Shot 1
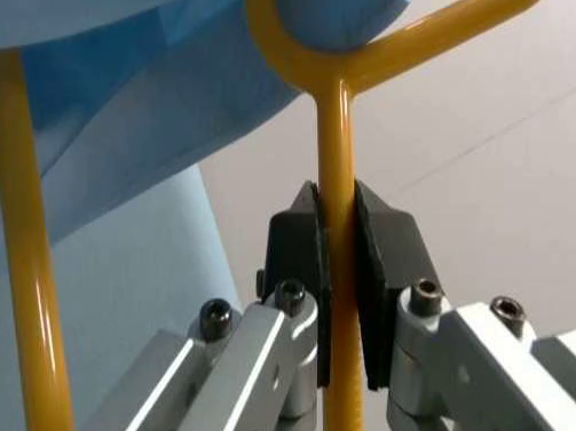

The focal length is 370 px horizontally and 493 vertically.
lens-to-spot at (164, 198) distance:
0.575 m
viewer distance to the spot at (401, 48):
0.129 m
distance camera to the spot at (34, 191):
0.127 m
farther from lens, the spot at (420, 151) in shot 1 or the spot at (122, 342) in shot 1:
the spot at (420, 151) in shot 1
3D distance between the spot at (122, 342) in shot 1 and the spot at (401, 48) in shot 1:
0.498 m
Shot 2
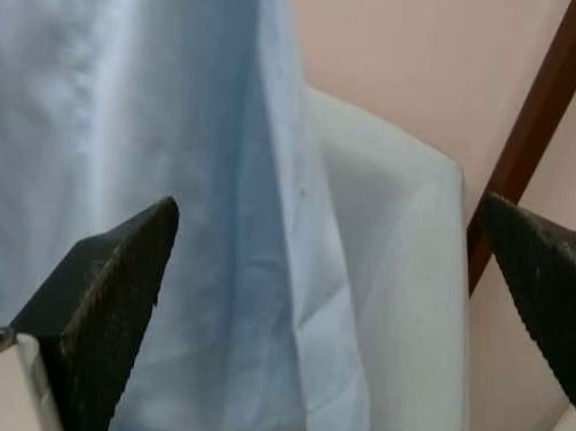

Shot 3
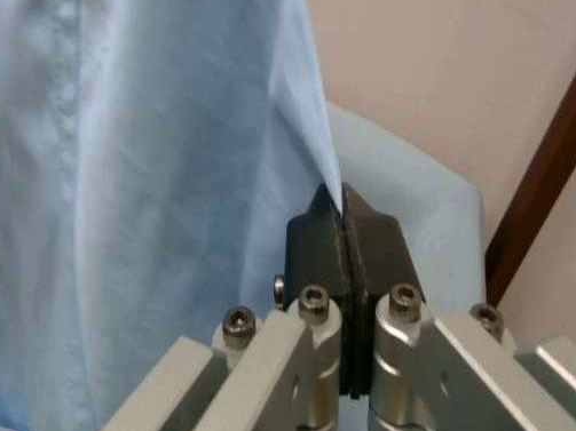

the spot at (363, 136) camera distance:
0.604 m
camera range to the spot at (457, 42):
0.579 m
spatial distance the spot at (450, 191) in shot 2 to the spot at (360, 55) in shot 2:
0.232 m
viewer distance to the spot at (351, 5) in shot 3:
0.605 m
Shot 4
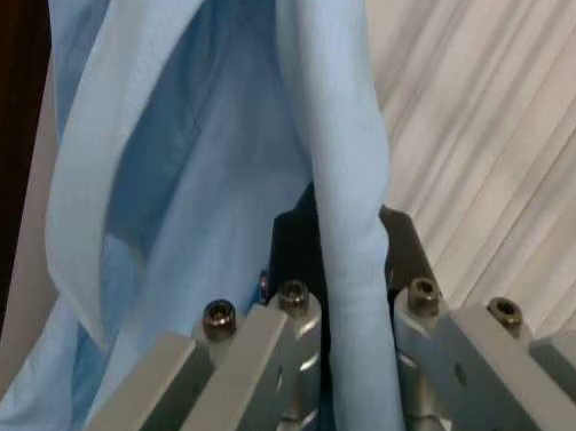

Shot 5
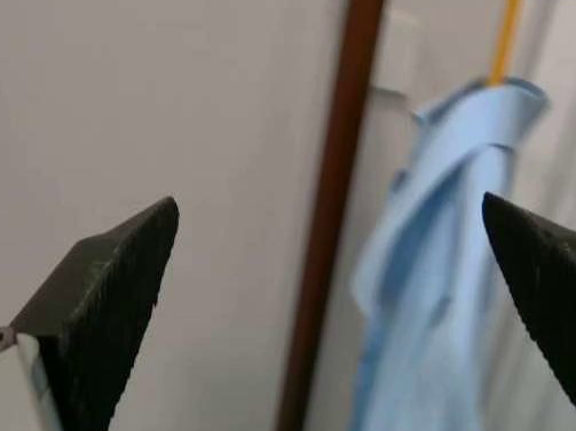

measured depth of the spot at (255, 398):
0.696 m
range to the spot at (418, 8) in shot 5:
0.652 m
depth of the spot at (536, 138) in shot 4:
0.353 m
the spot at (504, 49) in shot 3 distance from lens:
0.563 m
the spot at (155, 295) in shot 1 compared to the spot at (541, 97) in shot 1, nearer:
the spot at (155, 295) in shot 1
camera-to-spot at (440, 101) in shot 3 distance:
0.615 m
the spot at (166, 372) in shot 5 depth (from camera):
0.625 m
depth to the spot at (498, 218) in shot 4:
0.378 m
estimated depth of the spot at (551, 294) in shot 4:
0.359 m
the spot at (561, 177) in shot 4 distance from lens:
0.347 m
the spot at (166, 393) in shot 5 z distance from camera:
0.635 m
